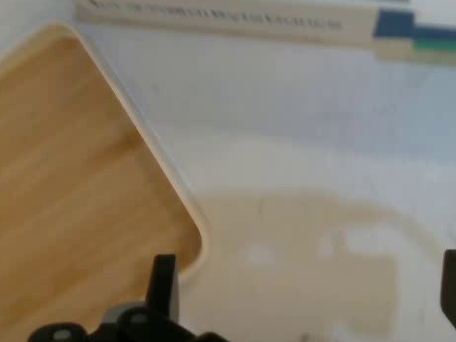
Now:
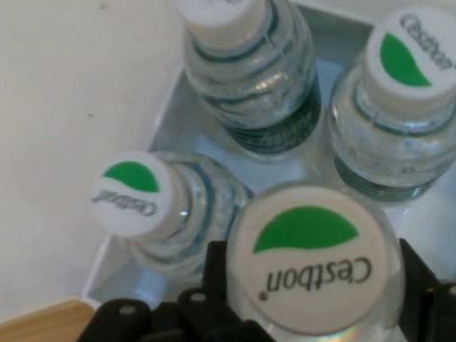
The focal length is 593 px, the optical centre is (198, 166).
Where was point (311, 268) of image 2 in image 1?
out of view
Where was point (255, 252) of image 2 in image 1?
out of view
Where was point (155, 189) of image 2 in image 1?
out of view
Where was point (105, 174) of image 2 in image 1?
out of view
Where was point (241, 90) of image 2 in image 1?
out of view
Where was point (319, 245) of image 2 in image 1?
out of view
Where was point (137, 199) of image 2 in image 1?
out of view
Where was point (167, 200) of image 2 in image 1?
out of view
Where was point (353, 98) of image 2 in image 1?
out of view
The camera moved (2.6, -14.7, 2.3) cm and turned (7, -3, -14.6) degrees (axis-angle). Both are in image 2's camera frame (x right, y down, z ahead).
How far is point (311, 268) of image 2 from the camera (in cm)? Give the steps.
In image 1: out of view, so can't triangulate
Depth ≈ 15.1 cm
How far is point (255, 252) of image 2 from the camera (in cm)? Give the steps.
In image 1: out of view, so can't triangulate
Depth ≈ 15.6 cm
